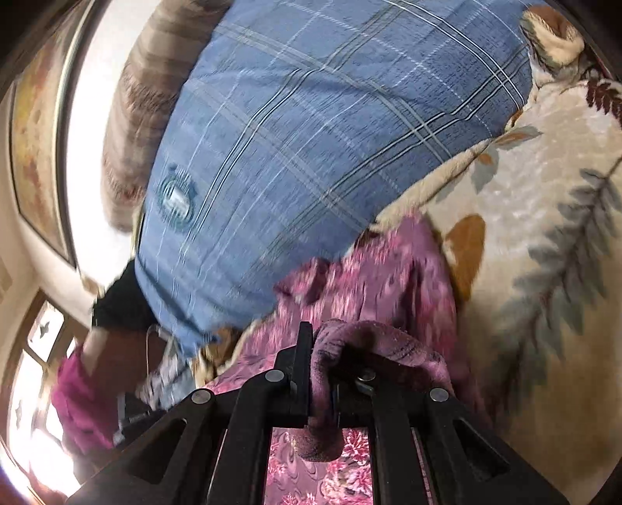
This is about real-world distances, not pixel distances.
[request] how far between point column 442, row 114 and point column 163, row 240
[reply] around 64.0 centimeters
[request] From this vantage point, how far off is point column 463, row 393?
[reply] around 10.3 centimeters
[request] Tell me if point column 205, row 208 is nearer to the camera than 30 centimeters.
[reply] no
